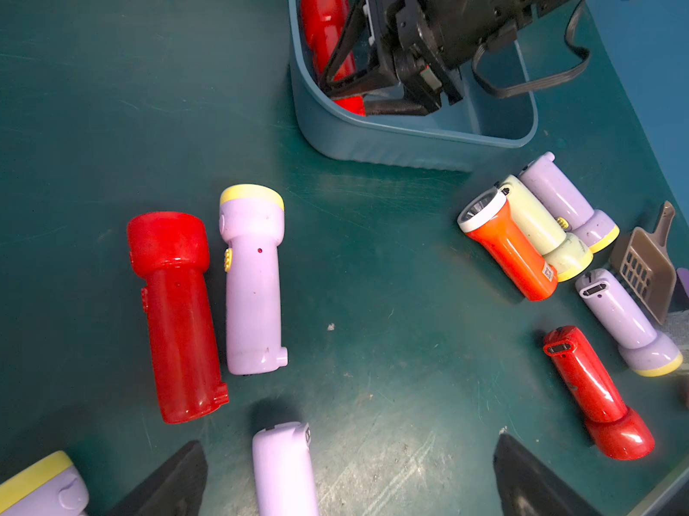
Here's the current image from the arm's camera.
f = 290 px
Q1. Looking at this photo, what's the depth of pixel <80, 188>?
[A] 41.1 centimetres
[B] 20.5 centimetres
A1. B

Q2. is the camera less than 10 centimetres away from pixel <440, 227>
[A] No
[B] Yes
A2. A

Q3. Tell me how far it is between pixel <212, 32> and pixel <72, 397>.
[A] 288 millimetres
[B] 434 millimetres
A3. A

